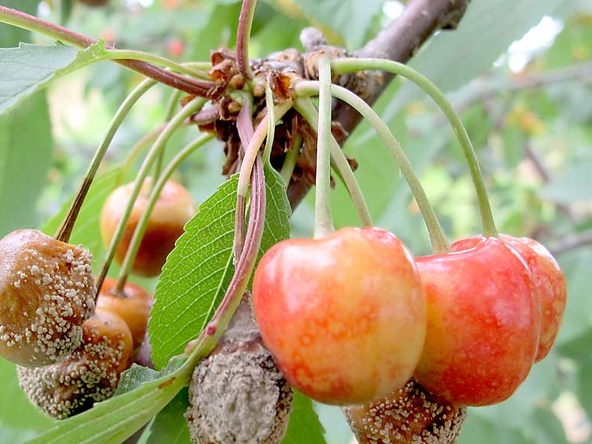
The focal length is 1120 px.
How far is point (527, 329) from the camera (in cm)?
13.4
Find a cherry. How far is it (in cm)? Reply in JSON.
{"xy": [342, 314], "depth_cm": 12.4}
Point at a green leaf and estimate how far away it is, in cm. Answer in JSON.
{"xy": [206, 265], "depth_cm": 14.9}
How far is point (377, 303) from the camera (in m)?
0.12
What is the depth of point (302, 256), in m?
0.13
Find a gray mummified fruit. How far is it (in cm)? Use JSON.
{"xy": [237, 402], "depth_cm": 13.1}
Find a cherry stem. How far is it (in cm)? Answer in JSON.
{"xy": [140, 182], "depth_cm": 16.9}
